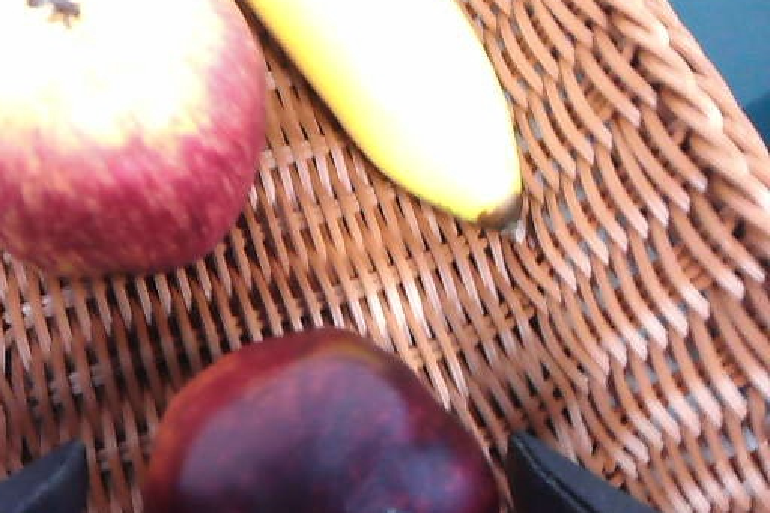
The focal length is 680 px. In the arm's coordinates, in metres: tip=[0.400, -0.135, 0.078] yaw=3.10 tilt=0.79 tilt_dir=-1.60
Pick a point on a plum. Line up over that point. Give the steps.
Plum: pixel (319, 495)
Going straight down, the gripper lands at: (305, 455)
Offset right in the picture ≈ 0.002 m
Offset up in the picture ≈ -0.010 m
Picture right, in the arm's axes = (cos(yaw), sin(yaw)) = (cos(3.10), sin(3.10)) = (-0.999, 0.042)
Picture up, in the arm's axes = (-sin(yaw), cos(yaw)) = (-0.042, -0.999)
Move = offset right × picture right + offset up × picture up = 0.002 × (-0.999, 0.042) + (-0.010) × (-0.042, -0.999) = (-0.002, 0.010) m
New position = tip + move = (0.400, -0.135) + (-0.002, 0.010) = (0.398, -0.125) m
Distance to move = √((-0.002)² + 0.010²) = 0.010 m
Lined up before the move (within 0.02 m)? 0.010 < 0.02, so yes
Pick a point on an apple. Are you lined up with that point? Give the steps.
Apple: pixel (86, 95)
Going straight down, the gripper lands at: (305, 455)
Offset right in the picture ≈ -0.037 m
Offset up in the picture ≈ 0.057 m
Picture right, in the arm's axes = (cos(yaw), sin(yaw)) = (cos(3.10), sin(3.10)) = (-0.999, 0.042)
Picture up, in the arm's axes = (-sin(yaw), cos(yaw)) = (-0.042, -0.999)
Move = offset right × picture right + offset up × picture up = -0.037 × (-0.999, 0.042) + 0.057 × (-0.042, -0.999) = (0.035, -0.058) m
New position = tip + move = (0.400, -0.135) + (0.035, -0.058) = (0.435, -0.193) m
Distance to move = √(0.035² + (-0.058)²) = 0.068 m
Lined up (within 0.02 m)? 0.068 ≥ 0.02, so no
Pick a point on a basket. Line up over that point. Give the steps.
Basket: pixel (651, 230)
Going straight down, the gripper lands at: (305, 455)
Offset right in the picture ≈ 0.074 m
Offset up in the picture ≈ 0.047 m
Picture right, in the arm's axes = (cos(yaw), sin(yaw)) = (cos(3.10), sin(3.10)) = (-0.999, 0.042)
Picture up, in the arm's axes = (-sin(yaw), cos(yaw)) = (-0.042, -0.999)
Move = offset right × picture right + offset up × picture up = 0.074 × (-0.999, 0.042) + 0.047 × (-0.042, -0.999) = (-0.076, -0.044) m
New position = tip + move = (0.400, -0.135) + (-0.076, -0.044) = (0.324, -0.179) m
Distance to move = √((-0.076)² + (-0.044)²) = 0.088 m
Lined up before the move (within 0.02 m)? 0.088 ≥ 0.02, so no
